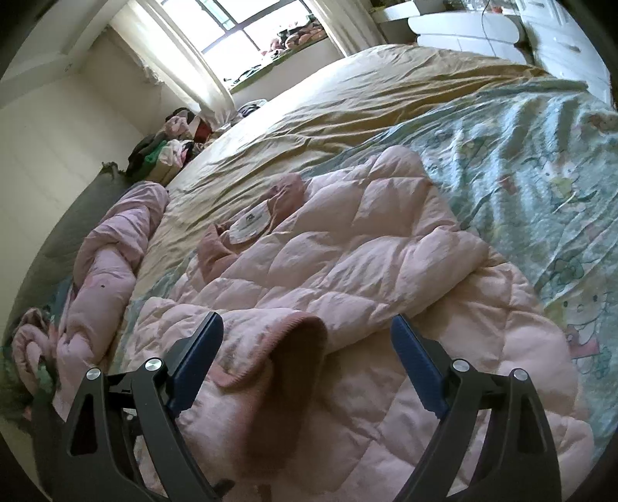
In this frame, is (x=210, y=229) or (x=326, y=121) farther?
(x=326, y=121)

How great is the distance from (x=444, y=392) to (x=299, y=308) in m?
0.161

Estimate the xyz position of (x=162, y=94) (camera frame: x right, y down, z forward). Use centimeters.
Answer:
(-159.9, -176.0, 179.6)

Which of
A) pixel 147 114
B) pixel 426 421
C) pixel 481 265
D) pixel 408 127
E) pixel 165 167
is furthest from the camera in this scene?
pixel 147 114

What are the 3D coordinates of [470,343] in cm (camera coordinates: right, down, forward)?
(11.6, 6.4, 13.0)

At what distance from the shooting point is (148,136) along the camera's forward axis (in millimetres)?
1572

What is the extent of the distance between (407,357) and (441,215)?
0.149 meters

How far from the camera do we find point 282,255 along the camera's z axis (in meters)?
0.266

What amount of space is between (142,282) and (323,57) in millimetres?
2566

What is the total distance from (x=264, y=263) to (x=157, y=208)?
3.403ft

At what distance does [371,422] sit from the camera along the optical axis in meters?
0.139

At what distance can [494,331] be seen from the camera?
12.3cm

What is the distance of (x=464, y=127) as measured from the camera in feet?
0.876

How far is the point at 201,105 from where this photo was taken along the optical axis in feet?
6.208

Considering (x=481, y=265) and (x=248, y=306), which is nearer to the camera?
(x=481, y=265)

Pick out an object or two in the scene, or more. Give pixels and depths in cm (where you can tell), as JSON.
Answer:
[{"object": "pale green cartoon-print sheet", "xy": [541, 162]}, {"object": "bed", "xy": [347, 100], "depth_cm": 55.6}]

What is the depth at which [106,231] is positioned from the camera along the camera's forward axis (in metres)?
0.703

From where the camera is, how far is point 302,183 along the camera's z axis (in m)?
0.372
